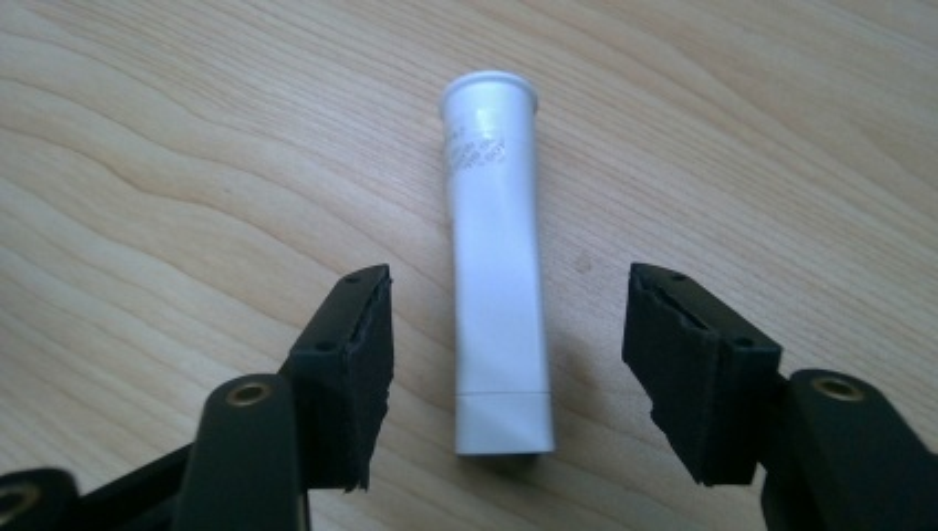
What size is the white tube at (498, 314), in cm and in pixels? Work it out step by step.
Physical size ≈ 8.7 cm
Edges: (487, 71), (505, 451)
Size in the image = √((505 − 487)² + (451 − 71)²) = 380 px
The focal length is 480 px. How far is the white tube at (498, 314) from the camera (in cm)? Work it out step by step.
Depth = focal length × physical size / size in the image = 480 × 8.7 / 380 = 11.0 cm
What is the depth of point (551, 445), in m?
0.094
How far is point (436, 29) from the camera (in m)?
0.157
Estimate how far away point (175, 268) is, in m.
0.125
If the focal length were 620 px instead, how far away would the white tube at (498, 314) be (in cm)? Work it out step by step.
Depth = focal length × physical size / size in the image = 620 × 8.7 / 380 = 14.2 cm
